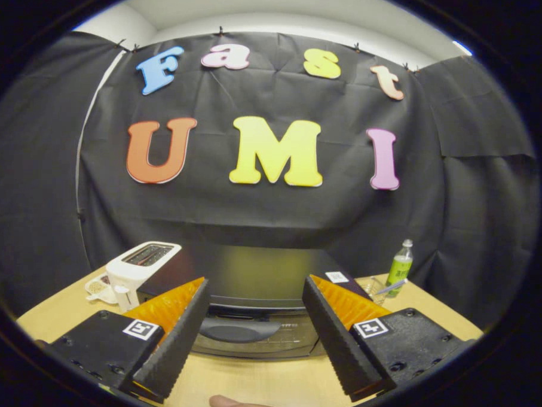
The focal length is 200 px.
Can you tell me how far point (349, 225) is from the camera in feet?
2.439

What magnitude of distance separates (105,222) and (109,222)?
0.073 ft

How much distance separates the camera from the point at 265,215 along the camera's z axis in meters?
0.711

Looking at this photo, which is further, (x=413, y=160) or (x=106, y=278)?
(x=413, y=160)

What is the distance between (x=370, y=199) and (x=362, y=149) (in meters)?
0.247

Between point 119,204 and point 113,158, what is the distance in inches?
9.60

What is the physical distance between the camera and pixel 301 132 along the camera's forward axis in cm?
75.3

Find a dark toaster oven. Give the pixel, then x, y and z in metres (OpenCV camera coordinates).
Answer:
(253,281), at (-0.024, 0.132, 0.270)

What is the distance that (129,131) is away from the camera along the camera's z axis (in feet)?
2.132

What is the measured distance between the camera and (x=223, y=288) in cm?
23.6

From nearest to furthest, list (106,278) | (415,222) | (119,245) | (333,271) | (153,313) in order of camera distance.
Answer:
(153,313)
(333,271)
(106,278)
(119,245)
(415,222)

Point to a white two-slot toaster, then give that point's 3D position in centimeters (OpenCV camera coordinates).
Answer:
[139, 267], at (-25.6, 14.2, 30.2)

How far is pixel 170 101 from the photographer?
0.691 metres

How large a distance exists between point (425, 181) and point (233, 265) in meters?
1.041

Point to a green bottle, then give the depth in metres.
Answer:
[400, 266], 0.439 metres

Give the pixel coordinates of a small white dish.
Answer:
(100, 288)

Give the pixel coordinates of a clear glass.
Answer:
(374, 288)

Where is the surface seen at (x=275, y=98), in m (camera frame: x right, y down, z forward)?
(0.027, -0.542, 0.766)

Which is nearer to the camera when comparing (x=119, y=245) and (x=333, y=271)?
(x=333, y=271)

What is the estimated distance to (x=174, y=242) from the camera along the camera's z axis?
2.191 ft

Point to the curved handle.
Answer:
[238, 330]

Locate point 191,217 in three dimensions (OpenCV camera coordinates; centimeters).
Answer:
(-29.2, 5.8, 67.8)

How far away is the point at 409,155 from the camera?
79.0 centimetres
